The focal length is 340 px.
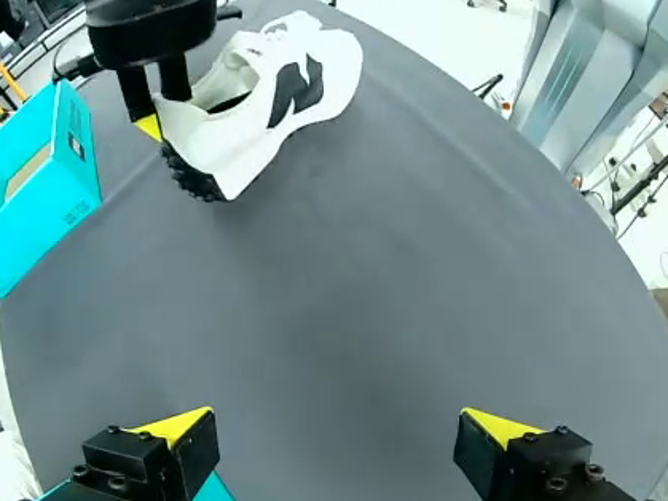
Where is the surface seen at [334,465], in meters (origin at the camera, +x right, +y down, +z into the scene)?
(-0.001, 0.224, 0.302)

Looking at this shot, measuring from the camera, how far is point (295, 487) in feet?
0.957

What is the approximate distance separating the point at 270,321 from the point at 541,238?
378 millimetres

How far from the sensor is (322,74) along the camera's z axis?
1.093 feet

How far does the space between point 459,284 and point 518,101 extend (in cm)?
72.2

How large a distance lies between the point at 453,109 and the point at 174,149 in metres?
0.455

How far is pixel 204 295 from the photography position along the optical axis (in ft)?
1.280

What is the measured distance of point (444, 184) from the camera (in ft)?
1.468

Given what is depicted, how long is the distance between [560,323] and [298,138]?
1.486ft

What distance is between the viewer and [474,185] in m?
0.446

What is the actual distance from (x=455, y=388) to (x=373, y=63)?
22.64 inches

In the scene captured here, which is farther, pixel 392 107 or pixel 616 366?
pixel 392 107

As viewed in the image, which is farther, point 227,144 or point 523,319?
point 523,319

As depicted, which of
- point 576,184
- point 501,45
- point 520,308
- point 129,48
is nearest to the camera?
point 129,48

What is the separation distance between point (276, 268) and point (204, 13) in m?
0.311

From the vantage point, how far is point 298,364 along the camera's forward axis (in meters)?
0.351

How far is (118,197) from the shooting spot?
47.0 centimetres

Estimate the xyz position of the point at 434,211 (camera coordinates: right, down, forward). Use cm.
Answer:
(13.1, -5.3, 42.9)

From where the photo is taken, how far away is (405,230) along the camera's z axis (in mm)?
418

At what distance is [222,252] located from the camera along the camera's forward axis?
1.361 ft

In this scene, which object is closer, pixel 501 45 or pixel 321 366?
pixel 321 366

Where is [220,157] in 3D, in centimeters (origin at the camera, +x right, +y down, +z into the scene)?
(-9.7, -8.2, 27.3)

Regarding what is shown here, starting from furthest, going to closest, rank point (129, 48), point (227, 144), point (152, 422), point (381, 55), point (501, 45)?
point (501, 45) > point (381, 55) > point (152, 422) > point (227, 144) > point (129, 48)
